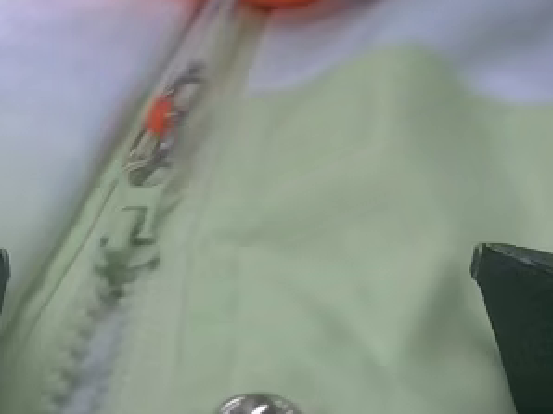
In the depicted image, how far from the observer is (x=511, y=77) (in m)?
0.149

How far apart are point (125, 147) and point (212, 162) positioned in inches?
0.64

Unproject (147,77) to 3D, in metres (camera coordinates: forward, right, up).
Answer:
(0.148, -0.026, 0.027)

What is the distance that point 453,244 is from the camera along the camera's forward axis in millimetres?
113

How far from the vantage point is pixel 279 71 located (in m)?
0.157

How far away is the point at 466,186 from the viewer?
4.87 inches

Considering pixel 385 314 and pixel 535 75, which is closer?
pixel 385 314

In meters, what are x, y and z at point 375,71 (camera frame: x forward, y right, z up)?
(0.145, 0.019, 0.026)

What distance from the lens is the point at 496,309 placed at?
98mm

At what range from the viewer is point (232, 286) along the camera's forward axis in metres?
0.110

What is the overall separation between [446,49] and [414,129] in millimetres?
26

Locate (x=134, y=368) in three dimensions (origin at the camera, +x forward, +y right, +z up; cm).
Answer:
(9.9, -2.0, -2.2)

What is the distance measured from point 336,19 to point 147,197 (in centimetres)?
6.7

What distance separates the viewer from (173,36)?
160 mm

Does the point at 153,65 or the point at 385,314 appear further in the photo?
the point at 153,65

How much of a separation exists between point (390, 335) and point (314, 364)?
0.46 inches

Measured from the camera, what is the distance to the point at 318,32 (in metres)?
0.164

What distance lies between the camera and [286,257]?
0.376 feet

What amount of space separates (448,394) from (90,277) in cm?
5.3

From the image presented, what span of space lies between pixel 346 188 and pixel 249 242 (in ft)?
0.060

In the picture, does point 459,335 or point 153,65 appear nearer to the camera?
point 459,335
